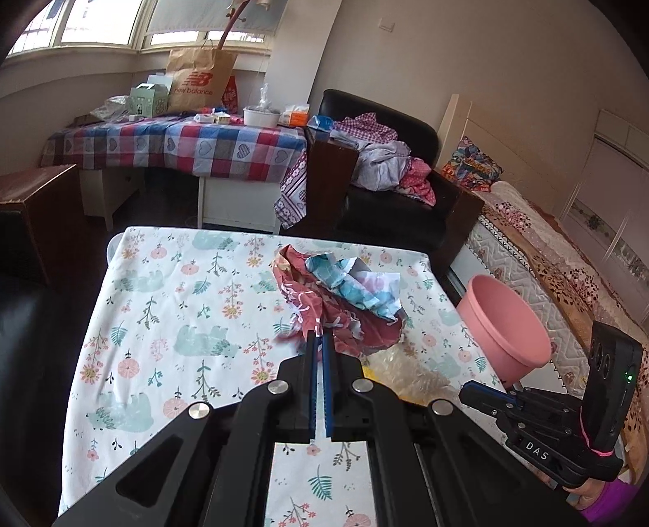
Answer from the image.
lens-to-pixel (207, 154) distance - 82.4 cm
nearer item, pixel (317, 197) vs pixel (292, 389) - pixel (292, 389)
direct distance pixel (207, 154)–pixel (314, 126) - 57.3 cm
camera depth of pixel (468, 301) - 36.5 cm
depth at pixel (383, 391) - 7.4 cm
